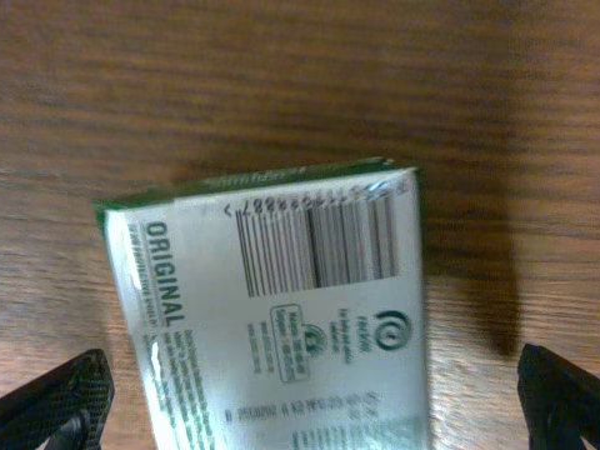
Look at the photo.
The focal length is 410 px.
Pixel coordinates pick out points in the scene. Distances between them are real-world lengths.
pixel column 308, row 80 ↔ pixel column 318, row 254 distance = 4.2cm
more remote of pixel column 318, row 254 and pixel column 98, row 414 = Pixel column 98, row 414
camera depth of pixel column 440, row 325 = 10.0cm
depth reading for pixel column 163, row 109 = 8.9cm
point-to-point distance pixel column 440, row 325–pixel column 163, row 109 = 8.3cm
